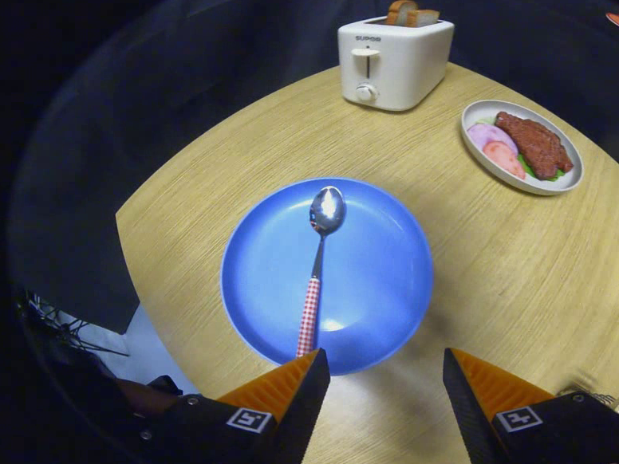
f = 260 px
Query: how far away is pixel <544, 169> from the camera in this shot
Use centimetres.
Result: About 23.8 cm
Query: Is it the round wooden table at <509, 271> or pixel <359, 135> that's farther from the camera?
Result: Pixel <359, 135>
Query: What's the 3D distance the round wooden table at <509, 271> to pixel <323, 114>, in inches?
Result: About 15.1 in
